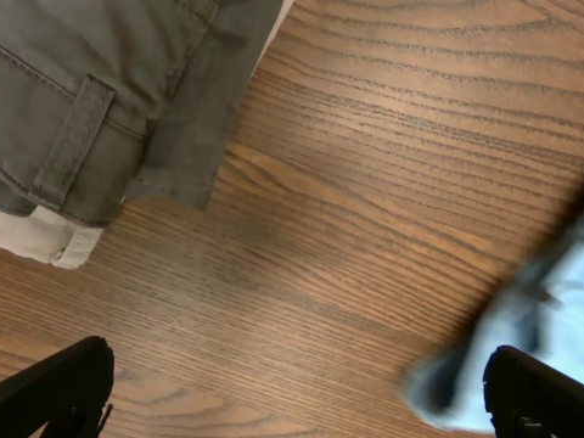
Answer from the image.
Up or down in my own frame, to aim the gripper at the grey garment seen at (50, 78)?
up
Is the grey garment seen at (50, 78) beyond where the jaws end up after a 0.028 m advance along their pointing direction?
yes
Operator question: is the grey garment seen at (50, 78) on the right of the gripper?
no
